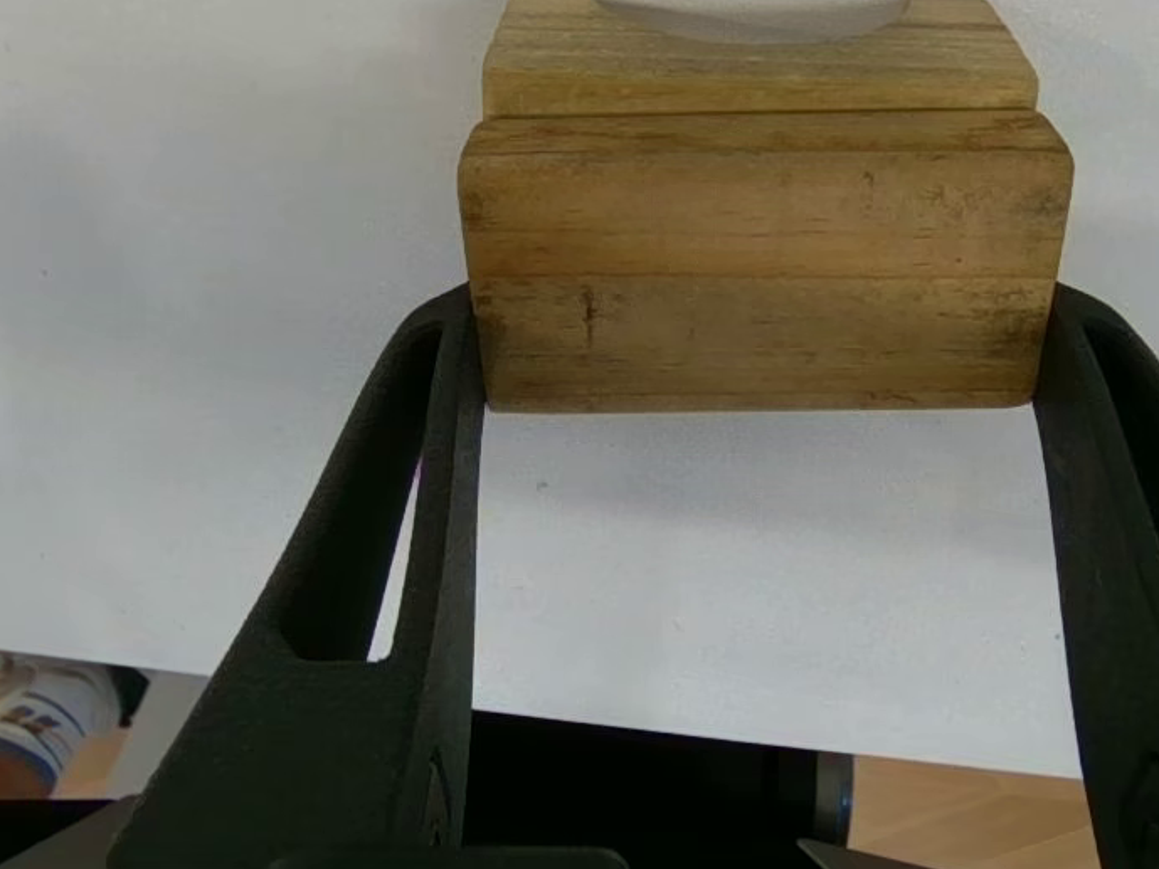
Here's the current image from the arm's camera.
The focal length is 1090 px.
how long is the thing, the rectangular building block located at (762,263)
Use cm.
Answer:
7 cm
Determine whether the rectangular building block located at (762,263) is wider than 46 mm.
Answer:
no
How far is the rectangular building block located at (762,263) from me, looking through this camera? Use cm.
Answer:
12 cm
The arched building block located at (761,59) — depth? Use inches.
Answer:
5 in
